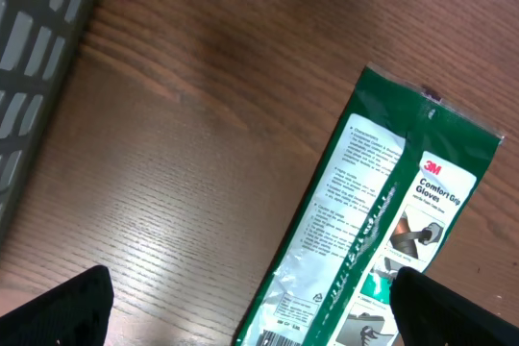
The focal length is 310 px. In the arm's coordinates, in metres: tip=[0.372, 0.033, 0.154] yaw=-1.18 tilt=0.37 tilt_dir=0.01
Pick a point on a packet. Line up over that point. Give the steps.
Packet: pixel (407, 155)
Where the gripper would land: (220, 193)
Gap right in the picture: about 0.155 m
Gap up in the picture: about 0.031 m
Picture right, in the arm's axes = (cos(yaw), sin(yaw)) = (cos(-1.18), sin(-1.18)) = (0.381, -0.925)
Picture up, in the arm's axes = (-sin(yaw), cos(yaw)) = (0.925, 0.381)
Move = gap right * picture right + gap up * picture up = 0.155 * (0.381, -0.925) + 0.031 * (0.925, 0.381) = (0.088, -0.132) m
New position = tip + move = (0.372, 0.033) + (0.088, -0.132) = (0.460, -0.099) m
Distance to move = sqrt(0.088^2 + (-0.132)^2) = 0.159 m
Lined up before the move (within 0.02 m)? 0.159 >= 0.02, so no
